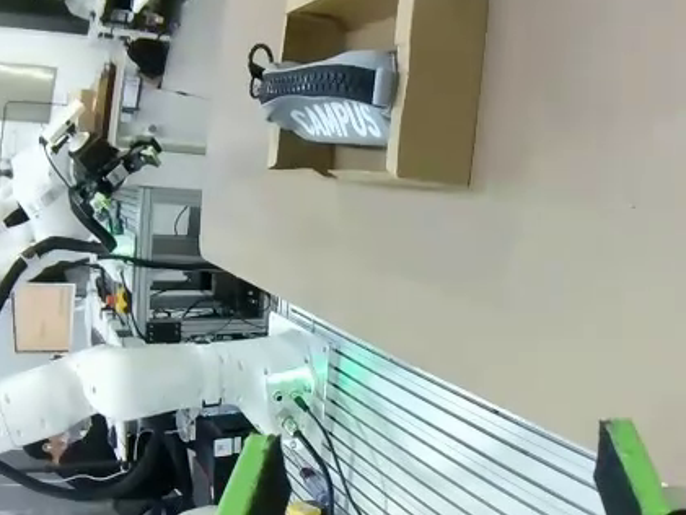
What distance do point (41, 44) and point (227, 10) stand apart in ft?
16.75

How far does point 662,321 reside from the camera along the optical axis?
0.35 meters

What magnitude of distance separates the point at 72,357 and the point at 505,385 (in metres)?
0.69

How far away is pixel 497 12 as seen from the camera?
1.568 feet

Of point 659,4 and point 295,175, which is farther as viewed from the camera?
point 295,175

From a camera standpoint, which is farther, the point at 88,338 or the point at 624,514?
the point at 88,338

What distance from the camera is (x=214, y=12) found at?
12.096 ft

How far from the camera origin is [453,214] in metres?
0.53

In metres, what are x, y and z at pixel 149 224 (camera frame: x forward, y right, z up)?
(2.312, -0.791, 0.137)

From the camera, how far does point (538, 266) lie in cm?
44.2

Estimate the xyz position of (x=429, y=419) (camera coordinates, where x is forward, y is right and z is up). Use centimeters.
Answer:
(76.9, 11.4, -21.9)

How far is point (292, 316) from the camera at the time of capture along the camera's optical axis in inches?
43.70

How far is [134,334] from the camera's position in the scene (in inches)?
92.54

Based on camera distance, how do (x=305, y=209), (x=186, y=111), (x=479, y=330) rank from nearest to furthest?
(x=479, y=330) → (x=305, y=209) → (x=186, y=111)

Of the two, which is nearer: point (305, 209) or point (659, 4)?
point (659, 4)

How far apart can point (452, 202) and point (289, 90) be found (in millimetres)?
182

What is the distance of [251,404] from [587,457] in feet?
2.00

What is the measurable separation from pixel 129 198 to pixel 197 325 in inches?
24.55

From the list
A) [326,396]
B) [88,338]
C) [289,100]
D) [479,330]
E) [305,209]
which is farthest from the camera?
[88,338]

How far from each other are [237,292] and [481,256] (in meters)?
2.25

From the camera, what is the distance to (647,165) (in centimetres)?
35.8

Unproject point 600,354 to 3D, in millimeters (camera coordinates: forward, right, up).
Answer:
(390, 183, -70)

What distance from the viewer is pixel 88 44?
526.1 centimetres
